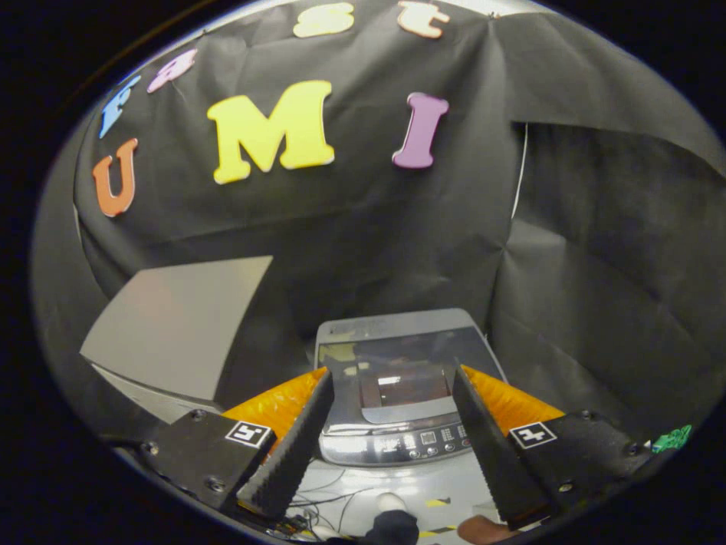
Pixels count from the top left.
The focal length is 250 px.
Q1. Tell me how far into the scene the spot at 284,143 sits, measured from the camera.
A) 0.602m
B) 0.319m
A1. B

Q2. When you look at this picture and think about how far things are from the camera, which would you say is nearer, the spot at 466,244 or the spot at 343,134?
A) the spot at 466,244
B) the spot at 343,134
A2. B

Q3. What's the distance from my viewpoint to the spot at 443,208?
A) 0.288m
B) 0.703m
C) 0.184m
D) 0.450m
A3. D

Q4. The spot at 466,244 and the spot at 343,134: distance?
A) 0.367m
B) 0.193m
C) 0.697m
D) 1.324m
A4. A

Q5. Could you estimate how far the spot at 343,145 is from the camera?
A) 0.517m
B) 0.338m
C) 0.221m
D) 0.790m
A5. B

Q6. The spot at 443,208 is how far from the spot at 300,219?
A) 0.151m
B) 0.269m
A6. B

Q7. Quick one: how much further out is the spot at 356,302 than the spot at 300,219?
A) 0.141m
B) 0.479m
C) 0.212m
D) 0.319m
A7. A

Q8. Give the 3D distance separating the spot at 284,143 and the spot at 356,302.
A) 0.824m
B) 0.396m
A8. B

